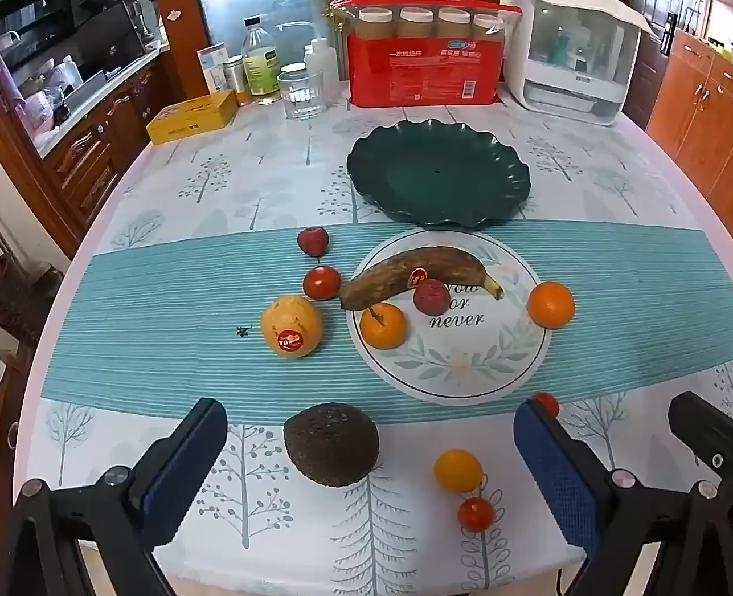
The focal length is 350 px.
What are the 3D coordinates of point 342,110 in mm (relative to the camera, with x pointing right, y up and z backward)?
(-45, 354, -593)

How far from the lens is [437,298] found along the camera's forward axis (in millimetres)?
311

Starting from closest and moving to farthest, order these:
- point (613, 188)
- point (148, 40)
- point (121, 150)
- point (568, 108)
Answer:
point (613, 188)
point (568, 108)
point (121, 150)
point (148, 40)

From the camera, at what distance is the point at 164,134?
590 millimetres

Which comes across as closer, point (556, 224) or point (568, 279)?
point (568, 279)

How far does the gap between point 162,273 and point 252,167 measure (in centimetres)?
22.0

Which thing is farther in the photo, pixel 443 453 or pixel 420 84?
pixel 420 84

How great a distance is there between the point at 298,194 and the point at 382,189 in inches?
4.41

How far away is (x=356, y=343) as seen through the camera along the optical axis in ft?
1.038

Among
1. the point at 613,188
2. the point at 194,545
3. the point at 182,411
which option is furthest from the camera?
the point at 613,188

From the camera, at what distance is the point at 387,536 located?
219 millimetres

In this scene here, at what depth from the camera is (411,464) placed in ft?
0.825

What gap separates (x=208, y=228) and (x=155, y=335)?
0.531 ft

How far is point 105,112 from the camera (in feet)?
3.805

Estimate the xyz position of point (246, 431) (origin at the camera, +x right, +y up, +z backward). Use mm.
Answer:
(-102, -114, -272)

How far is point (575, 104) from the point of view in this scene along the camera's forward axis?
0.552m

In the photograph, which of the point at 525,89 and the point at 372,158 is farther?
the point at 525,89

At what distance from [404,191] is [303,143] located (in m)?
0.214

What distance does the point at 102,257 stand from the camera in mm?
413

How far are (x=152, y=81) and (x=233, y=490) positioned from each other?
2.257 m

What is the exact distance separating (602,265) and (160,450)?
1.469ft

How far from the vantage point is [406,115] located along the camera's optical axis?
1.858 ft

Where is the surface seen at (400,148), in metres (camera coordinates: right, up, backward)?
(0.049, 0.220, -0.482)
